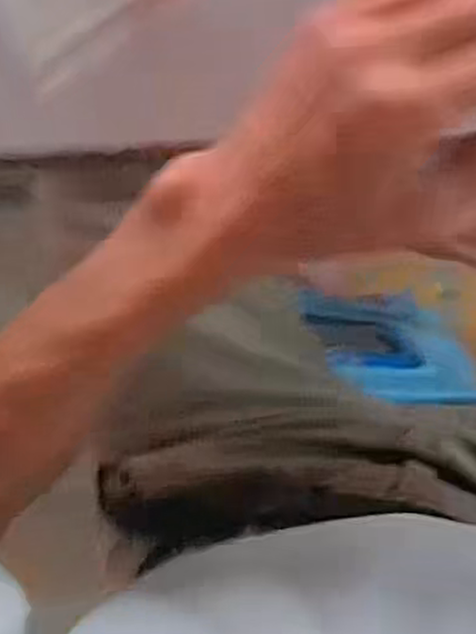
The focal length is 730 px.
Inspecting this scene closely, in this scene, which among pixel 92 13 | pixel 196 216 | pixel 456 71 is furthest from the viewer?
pixel 92 13

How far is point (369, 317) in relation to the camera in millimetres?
867

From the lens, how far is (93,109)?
0.37 m

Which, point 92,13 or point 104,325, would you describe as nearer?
point 104,325

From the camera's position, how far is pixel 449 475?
0.46 meters

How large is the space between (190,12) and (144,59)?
32 mm

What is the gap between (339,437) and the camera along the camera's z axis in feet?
1.49

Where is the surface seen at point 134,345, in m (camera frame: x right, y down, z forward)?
(-0.047, 0.013, 0.328)

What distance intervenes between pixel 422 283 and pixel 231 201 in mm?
941

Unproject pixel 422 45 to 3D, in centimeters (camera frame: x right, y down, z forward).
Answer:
(6.0, -8.9, 24.5)

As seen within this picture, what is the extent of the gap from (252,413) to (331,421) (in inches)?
2.01

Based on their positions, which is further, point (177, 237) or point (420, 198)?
point (177, 237)

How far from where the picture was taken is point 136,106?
37.8 cm

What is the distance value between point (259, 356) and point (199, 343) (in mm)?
42

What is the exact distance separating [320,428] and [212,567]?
14.6cm

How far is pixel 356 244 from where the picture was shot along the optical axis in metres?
0.28

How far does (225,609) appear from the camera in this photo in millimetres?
312

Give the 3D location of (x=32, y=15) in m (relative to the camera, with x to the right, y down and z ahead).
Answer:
(-0.096, -0.140, 0.347)

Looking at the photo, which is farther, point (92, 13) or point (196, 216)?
point (92, 13)

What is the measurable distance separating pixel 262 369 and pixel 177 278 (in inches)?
8.59

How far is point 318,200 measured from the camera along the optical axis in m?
0.27

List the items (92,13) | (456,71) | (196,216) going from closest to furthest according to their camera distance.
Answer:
(456,71), (196,216), (92,13)

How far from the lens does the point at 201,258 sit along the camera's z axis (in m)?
0.29
